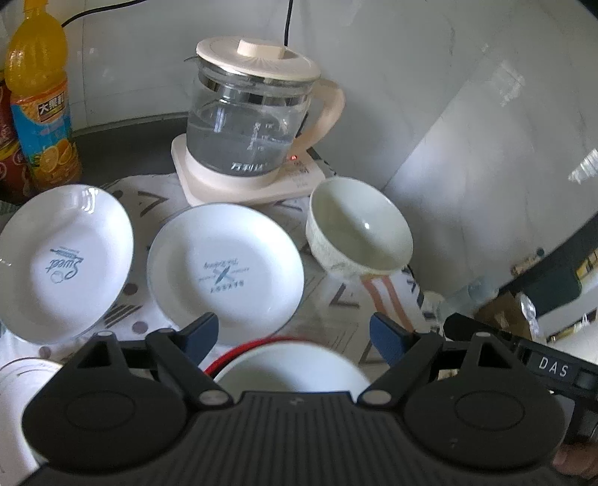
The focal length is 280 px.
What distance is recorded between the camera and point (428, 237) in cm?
99.3

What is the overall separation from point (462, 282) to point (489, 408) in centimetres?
103.8

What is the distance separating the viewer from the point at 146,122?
0.362 meters

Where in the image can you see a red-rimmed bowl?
[292,366]

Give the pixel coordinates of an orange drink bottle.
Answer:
(37,100)

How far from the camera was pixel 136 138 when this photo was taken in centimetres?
36.3

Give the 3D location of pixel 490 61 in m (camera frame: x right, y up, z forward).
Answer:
(0.612, 0.587, 0.554)

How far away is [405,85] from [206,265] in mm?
649

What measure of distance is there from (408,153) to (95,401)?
108.8 centimetres

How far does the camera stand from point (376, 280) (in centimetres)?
39.7

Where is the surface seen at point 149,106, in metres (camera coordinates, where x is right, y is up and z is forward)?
(-0.229, 0.226, 0.356)

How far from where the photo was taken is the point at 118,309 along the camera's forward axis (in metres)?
0.256

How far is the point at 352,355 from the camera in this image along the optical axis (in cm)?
32.3

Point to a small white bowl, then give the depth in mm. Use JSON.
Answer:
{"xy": [358, 232], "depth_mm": 423}

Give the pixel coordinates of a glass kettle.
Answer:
(254, 111)

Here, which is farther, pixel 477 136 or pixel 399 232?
pixel 477 136

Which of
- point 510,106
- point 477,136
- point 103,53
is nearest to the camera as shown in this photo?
point 103,53

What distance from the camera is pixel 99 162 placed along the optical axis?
13.15 inches

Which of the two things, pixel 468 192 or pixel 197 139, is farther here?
pixel 468 192

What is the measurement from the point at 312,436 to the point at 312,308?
0.292m

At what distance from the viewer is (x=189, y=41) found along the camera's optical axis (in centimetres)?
29.5
